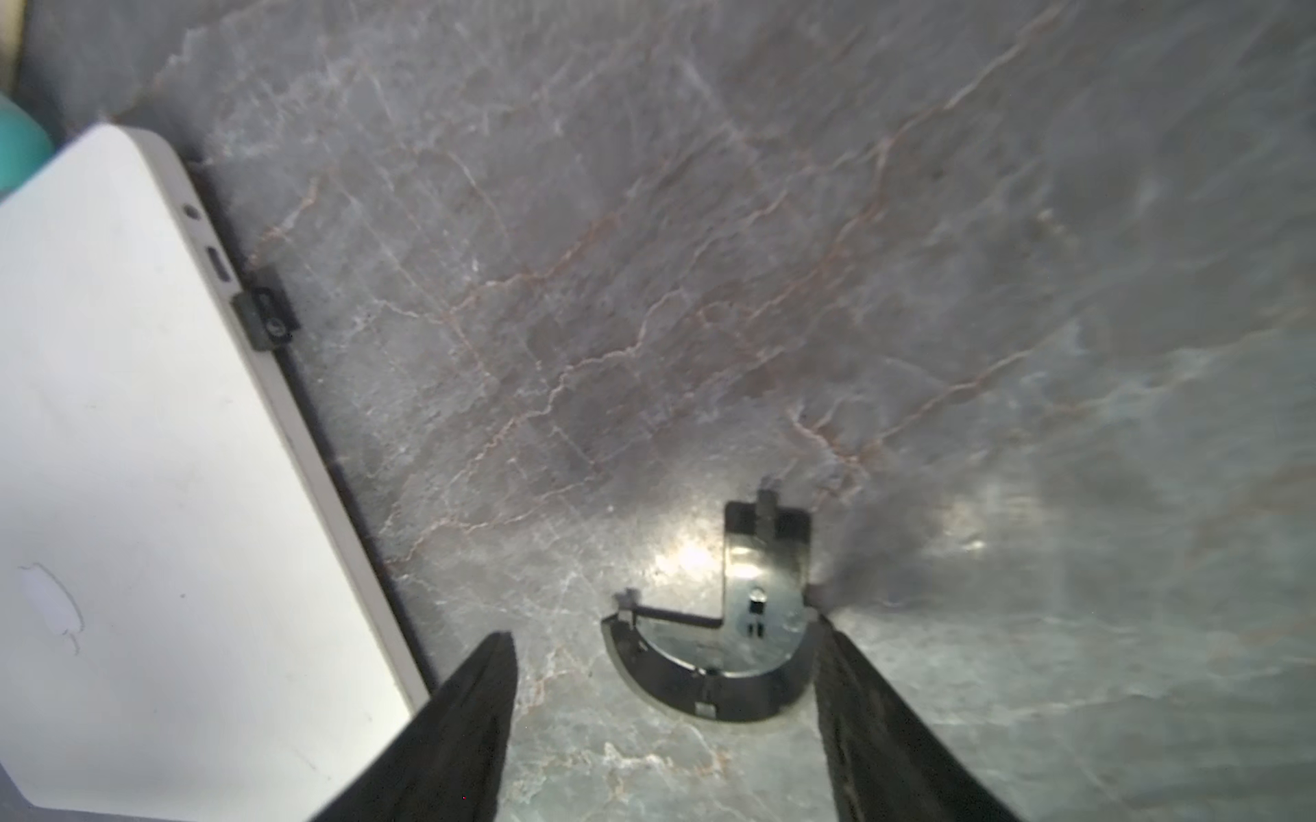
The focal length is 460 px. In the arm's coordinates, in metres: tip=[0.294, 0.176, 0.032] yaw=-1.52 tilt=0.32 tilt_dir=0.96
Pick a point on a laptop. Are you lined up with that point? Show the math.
Laptop: at (142, 462)
Going straight down, the gripper lands at: (686, 594)
Error right in the image: about -0.167 m
Error up in the image: about 0.020 m
Image right, in the arm's axes = (cos(yaw), sin(yaw)) = (cos(-1.52), sin(-1.52)) = (0.051, -0.999)
Image up, in the arm's axes = (-sin(yaw), cos(yaw)) = (0.999, 0.051)
Move = error right * image right + error up * image up = -0.167 * (0.051, -0.999) + 0.020 * (0.999, 0.051) = (0.011, 0.168) m
Goal = tip + move = (0.294, 0.176) + (0.011, 0.168) = (0.305, 0.344) m
Distance to move = sqrt(0.011^2 + 0.168^2) = 0.168 m
Lined up (within 0.02 m)? 0.168 >= 0.02, so no
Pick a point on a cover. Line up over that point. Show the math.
Cover: at (712, 683)
Going straight down, the gripper lands at: (686, 594)
Error right in the image: about 0.008 m
Error up in the image: about -0.022 m
Image right, in the arm's axes = (cos(yaw), sin(yaw)) = (cos(-1.52), sin(-1.52)) = (0.051, -0.999)
Image up, in the arm's axes = (-sin(yaw), cos(yaw)) = (0.999, 0.051)
Move = error right * image right + error up * image up = 0.008 * (0.051, -0.999) + (-0.022) * (0.999, 0.051) = (-0.022, -0.009) m
Goal = tip + move = (0.294, 0.176) + (-0.022, -0.009) = (0.272, 0.167) m
Distance to move = sqrt((-0.022)^2 + (-0.009)^2) = 0.024 m
Lined up before the move (within 0.02 m)? 0.024 >= 0.02, so no
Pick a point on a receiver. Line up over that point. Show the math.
Receiver: at (266, 318)
Going straight down, the gripper lands at: (686, 594)
Error right in the image: about -0.110 m
Error up in the image: about 0.061 m
Image right, in the arm's axes = (cos(yaw), sin(yaw)) = (cos(-1.52), sin(-1.52)) = (0.051, -0.999)
Image up, in the arm's axes = (-sin(yaw), cos(yaw)) = (0.999, 0.051)
Move = error right * image right + error up * image up = -0.110 * (0.051, -0.999) + 0.061 * (0.999, 0.051) = (0.055, 0.113) m
Goal = tip + move = (0.294, 0.176) + (0.055, 0.113) = (0.349, 0.289) m
Distance to move = sqrt(0.055^2 + 0.113^2) = 0.126 m
Lined up before the move (within 0.02 m)? 0.126 >= 0.02, so no
